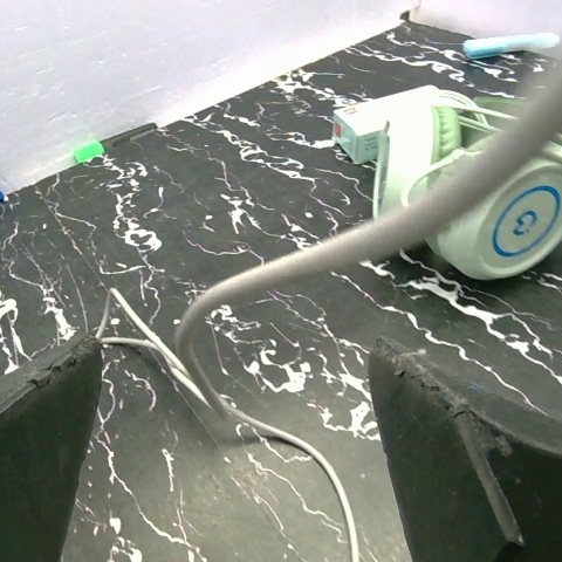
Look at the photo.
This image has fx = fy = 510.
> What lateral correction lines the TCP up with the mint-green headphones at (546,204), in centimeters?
19.7 right
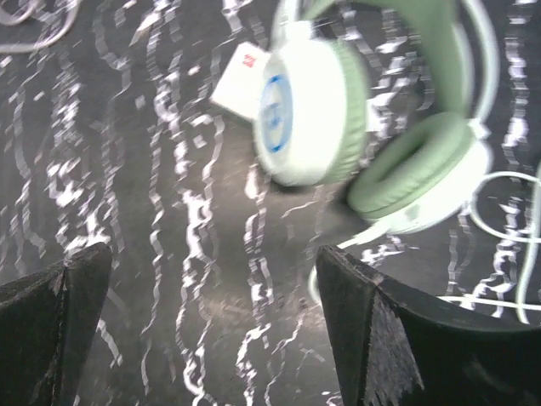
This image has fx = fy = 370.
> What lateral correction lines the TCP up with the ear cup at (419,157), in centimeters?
13.6 right
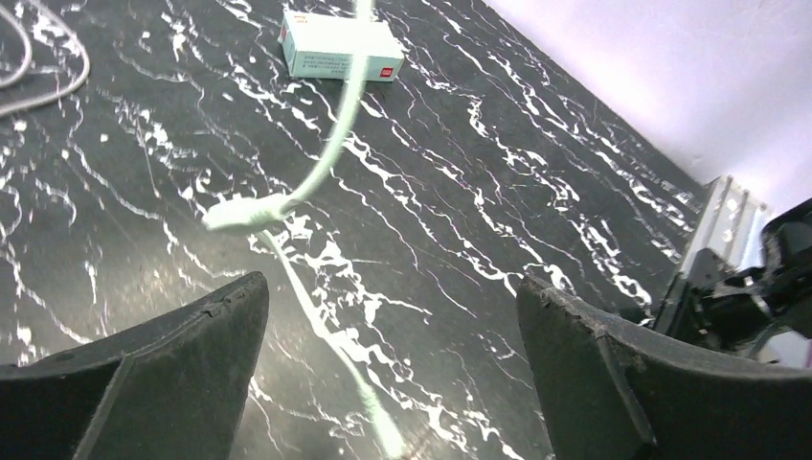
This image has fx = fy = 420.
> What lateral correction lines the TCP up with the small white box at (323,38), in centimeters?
7.0 left
